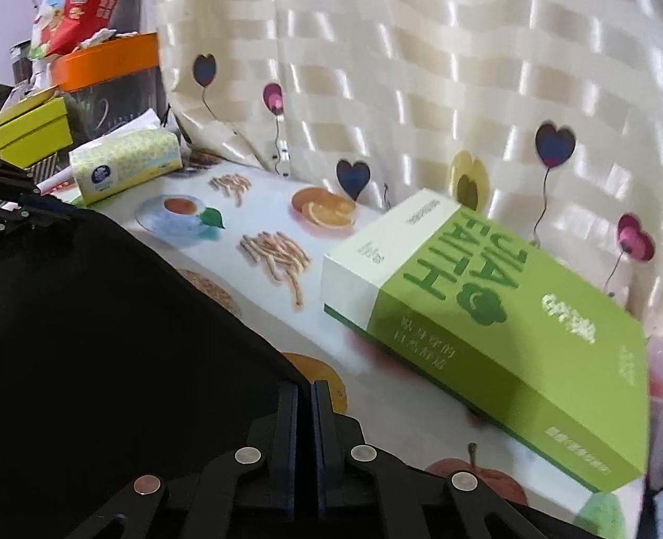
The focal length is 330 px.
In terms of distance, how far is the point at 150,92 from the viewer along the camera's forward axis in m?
0.515

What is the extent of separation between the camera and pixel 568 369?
0.138 metres

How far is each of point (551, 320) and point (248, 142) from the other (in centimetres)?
38.3

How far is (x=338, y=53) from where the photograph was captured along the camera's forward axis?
0.852 feet

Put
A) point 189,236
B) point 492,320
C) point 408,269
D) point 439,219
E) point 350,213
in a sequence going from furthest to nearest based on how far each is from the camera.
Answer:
point 350,213 → point 189,236 → point 439,219 → point 408,269 → point 492,320

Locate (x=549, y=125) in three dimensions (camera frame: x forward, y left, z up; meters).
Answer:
(0.210, -0.187, 0.127)

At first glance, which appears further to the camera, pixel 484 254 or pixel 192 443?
pixel 484 254

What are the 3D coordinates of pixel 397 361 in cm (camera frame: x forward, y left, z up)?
(18.7, -4.0, -5.4)

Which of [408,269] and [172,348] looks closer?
[172,348]

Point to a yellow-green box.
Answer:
(33,124)

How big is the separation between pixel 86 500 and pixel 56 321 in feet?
0.379

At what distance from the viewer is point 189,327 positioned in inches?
5.97

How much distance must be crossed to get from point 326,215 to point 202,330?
0.603 feet

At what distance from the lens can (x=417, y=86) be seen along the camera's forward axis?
0.868 feet

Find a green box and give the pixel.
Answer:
(503, 324)

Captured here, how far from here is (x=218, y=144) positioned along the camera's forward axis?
0.367 meters

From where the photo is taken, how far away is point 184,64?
29.7cm

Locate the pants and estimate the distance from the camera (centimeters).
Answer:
[65, 350], 13.5 centimeters

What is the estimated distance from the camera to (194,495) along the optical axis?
0.175 feet

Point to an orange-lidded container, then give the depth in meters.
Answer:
(107, 60), 0.387 meters

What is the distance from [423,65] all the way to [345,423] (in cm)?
29.8
